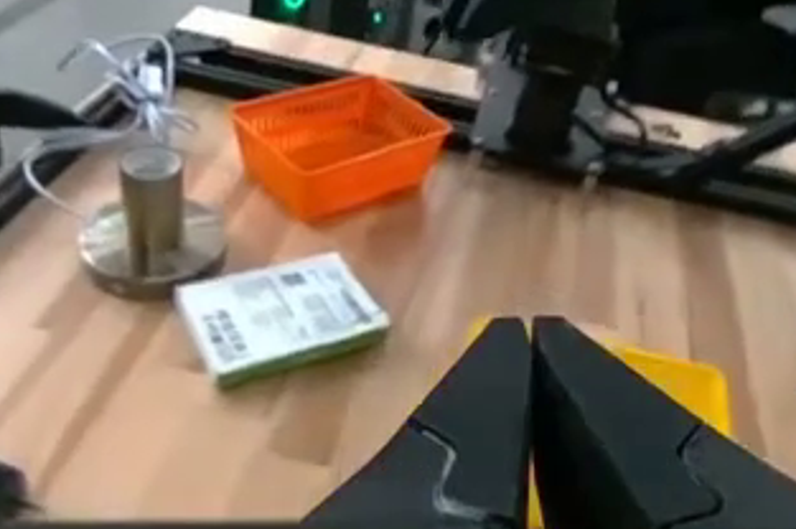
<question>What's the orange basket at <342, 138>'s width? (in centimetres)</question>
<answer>17.3 centimetres</answer>
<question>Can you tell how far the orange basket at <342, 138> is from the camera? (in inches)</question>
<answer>30.1 inches</answer>
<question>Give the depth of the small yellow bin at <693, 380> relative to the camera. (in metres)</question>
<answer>0.515 metres</answer>
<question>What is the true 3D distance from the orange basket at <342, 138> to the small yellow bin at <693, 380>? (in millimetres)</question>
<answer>399 millimetres</answer>
